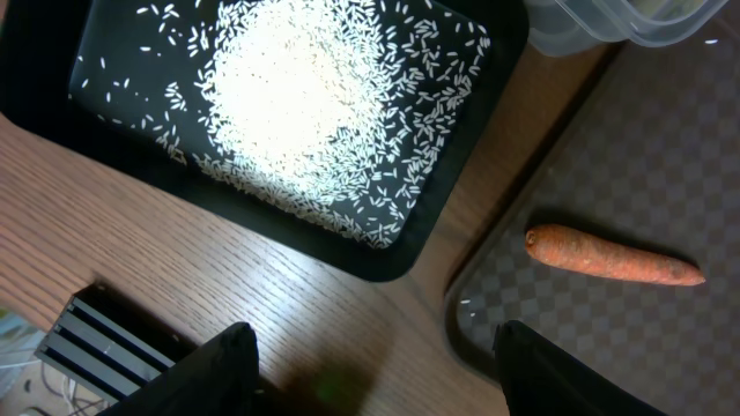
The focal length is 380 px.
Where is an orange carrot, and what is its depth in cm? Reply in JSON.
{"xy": [563, 247], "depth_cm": 24.1}
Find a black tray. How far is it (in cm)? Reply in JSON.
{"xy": [44, 22], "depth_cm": 22.4}
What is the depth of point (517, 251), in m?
0.269
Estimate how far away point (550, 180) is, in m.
0.260
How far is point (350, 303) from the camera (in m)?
0.281
